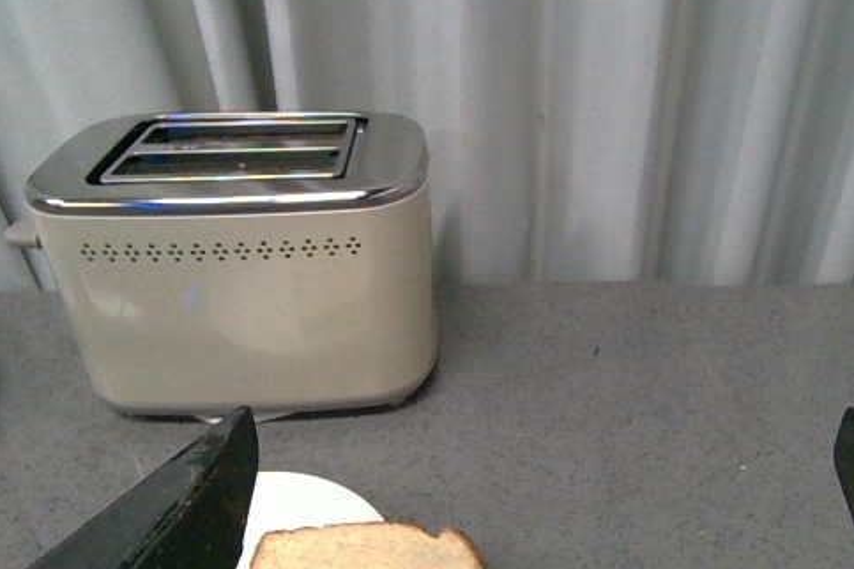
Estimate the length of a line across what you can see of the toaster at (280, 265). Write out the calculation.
True span ≈ 23.9 cm
Opposite edges: (50, 265), (430, 265)
Span in the image = 430 - 50 = 380 px
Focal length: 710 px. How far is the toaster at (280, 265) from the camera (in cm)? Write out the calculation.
Depth = focal length × true span / span in the image = 710 × 23.9 / 380 = 44.7 cm
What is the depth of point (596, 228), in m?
0.672
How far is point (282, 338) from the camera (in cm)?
46.6
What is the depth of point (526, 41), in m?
0.605
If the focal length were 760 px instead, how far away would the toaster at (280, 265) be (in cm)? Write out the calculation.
Depth = focal length × true span / span in the image = 760 × 23.9 / 380 = 47.8 cm
